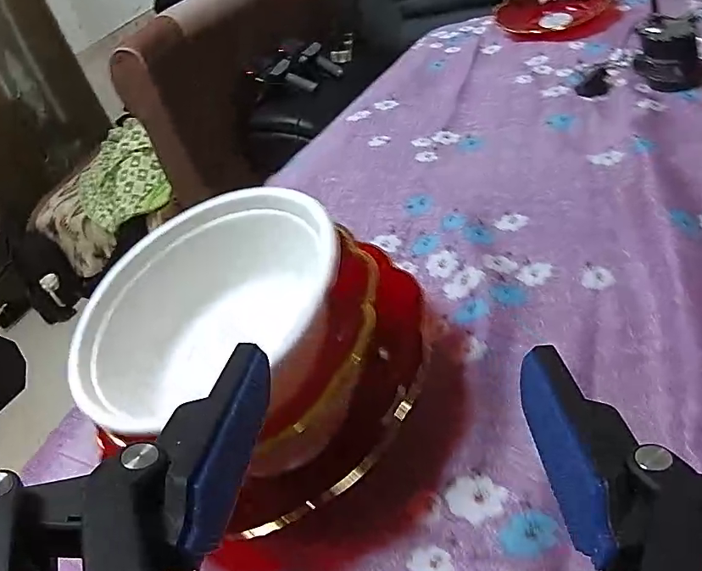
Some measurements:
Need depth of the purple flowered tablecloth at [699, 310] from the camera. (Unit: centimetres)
23.2cm

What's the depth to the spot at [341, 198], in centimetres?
45.3cm

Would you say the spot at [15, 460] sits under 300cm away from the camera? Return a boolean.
True

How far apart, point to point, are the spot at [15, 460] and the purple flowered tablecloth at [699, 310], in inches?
84.1in

